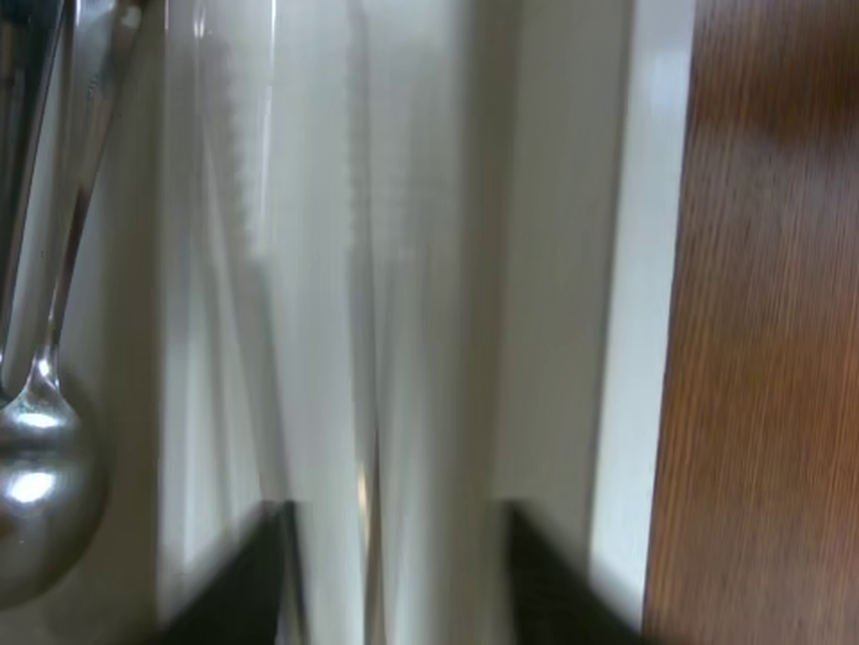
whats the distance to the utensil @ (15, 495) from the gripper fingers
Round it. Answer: 5 in.
